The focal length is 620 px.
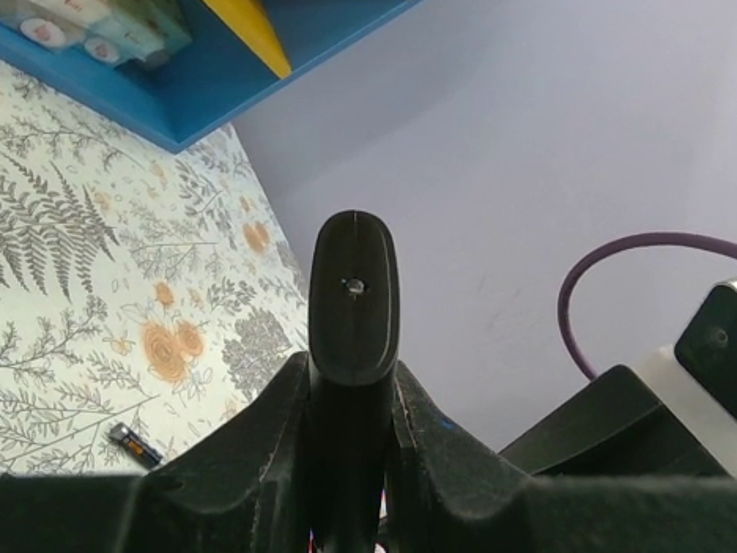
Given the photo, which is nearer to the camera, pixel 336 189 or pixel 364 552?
pixel 364 552

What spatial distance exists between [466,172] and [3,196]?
0.563 meters

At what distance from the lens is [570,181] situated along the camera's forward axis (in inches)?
30.09

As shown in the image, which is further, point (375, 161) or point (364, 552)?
point (375, 161)

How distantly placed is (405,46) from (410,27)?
25 mm

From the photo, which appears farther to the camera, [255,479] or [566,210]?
[566,210]

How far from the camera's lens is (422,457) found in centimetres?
8.4

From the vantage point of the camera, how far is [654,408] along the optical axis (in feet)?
0.694

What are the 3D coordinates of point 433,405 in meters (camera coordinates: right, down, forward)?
(0.011, 0.022, 0.107)

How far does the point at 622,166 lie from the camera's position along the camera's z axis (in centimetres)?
75.0

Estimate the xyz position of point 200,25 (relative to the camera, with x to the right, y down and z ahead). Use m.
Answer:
(-0.162, -0.241, 0.598)

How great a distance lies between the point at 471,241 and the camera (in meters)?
0.793

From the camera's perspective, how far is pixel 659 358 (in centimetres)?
23.8

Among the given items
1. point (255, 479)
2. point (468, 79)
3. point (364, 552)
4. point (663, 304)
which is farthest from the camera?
point (468, 79)

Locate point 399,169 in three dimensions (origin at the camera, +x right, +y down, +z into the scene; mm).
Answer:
(40, -140, 817)

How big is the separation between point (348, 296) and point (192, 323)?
0.410 meters

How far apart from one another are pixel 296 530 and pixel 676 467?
6.43 inches

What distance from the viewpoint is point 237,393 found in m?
0.493

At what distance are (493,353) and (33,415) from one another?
1.920 feet

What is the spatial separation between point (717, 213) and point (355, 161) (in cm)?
44.5

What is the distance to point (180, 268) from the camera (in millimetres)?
505

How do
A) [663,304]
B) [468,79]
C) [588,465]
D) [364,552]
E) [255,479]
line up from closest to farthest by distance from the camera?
[255,479] < [364,552] < [588,465] < [663,304] < [468,79]

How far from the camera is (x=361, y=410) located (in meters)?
0.089
